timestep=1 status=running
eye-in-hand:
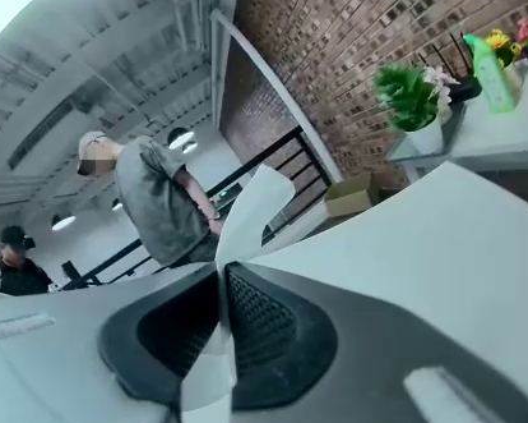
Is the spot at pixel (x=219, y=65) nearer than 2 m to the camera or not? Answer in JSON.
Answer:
{"estimate": false}
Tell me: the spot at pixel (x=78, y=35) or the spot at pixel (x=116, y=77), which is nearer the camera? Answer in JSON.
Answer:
{"estimate": "spot at pixel (x=78, y=35)"}
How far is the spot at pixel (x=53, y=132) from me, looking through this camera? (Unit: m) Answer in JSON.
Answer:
{"estimate_m": 1.22}
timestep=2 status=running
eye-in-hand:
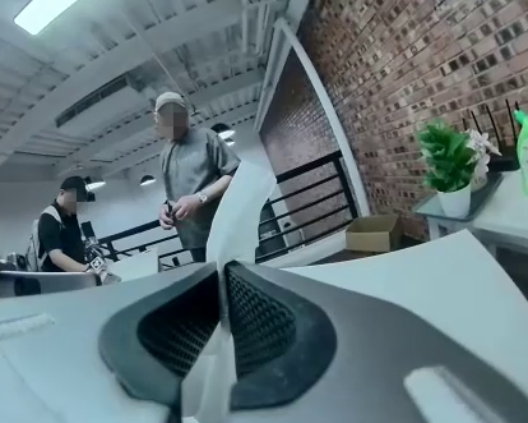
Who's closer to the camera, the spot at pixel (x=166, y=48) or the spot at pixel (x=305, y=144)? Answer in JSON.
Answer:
{"estimate": "spot at pixel (x=166, y=48)"}
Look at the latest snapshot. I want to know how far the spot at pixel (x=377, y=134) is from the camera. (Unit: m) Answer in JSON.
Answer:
{"estimate_m": 1.40}
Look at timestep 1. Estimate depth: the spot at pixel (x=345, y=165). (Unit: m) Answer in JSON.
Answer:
{"estimate_m": 1.85}
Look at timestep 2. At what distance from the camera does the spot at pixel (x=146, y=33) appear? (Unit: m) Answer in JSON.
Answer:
{"estimate_m": 1.12}
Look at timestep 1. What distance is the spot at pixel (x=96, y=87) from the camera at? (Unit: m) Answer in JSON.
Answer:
{"estimate_m": 1.45}
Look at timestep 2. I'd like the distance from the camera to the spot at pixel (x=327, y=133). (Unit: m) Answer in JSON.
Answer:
{"estimate_m": 2.13}
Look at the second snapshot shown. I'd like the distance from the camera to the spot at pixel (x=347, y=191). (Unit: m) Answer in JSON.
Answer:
{"estimate_m": 1.98}
